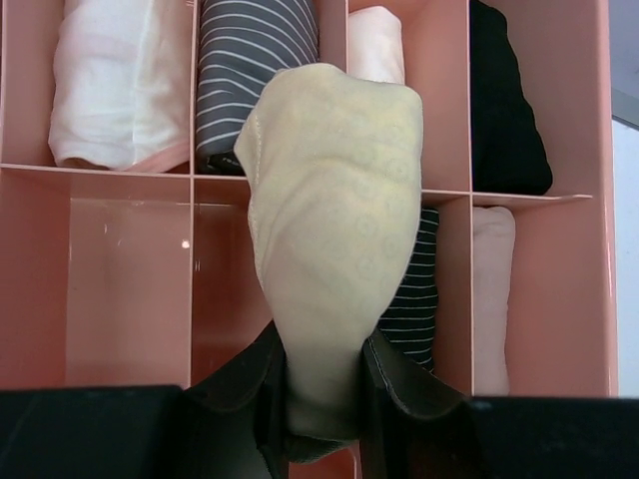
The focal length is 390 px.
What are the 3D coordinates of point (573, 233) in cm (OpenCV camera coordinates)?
(11.9, -0.6, 18.8)

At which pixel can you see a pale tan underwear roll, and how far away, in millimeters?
(334, 200), 102 millimeters

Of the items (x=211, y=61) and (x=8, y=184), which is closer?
(x=8, y=184)

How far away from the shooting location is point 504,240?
212mm

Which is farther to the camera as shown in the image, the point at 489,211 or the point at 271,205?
the point at 489,211

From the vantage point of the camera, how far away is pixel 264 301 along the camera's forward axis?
20.9cm

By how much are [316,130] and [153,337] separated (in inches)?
5.70

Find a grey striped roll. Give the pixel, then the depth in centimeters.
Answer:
[255,60], 16.6 centimeters

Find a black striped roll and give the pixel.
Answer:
(411, 300)

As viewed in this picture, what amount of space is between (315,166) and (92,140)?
10.2cm

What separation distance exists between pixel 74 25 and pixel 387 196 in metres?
0.147

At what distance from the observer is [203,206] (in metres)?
0.201

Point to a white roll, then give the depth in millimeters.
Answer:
[121,84], 158 millimeters

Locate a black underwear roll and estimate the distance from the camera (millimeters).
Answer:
(508, 111), 198 millimeters

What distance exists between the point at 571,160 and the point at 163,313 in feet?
0.706

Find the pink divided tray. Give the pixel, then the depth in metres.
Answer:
[599, 200], 0.176 metres

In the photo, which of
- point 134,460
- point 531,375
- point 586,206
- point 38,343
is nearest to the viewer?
point 134,460

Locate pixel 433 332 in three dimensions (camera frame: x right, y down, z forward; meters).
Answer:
(0.052, 0.042, 0.191)

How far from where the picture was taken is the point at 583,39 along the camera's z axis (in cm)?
18.2

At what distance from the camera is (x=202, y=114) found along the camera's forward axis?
6.15 inches

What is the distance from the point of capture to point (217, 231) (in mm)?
203

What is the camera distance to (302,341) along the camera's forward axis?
10.8 cm

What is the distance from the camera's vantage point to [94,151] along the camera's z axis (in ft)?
0.488
